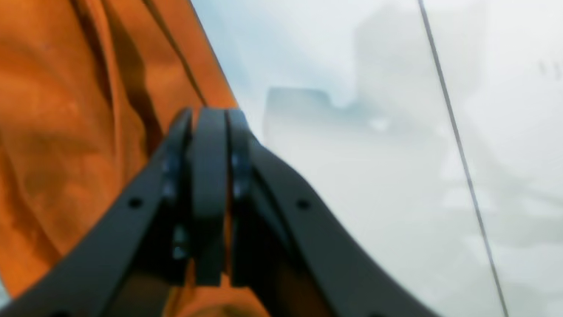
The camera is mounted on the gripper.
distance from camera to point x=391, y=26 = 160 millimeters
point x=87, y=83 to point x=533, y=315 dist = 240 millimeters
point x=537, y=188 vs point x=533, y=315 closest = Point x=537, y=188
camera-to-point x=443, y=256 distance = 205 millimeters
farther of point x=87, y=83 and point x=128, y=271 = Point x=87, y=83
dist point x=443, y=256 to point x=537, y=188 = 49 millimeters
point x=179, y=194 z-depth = 88 millimeters
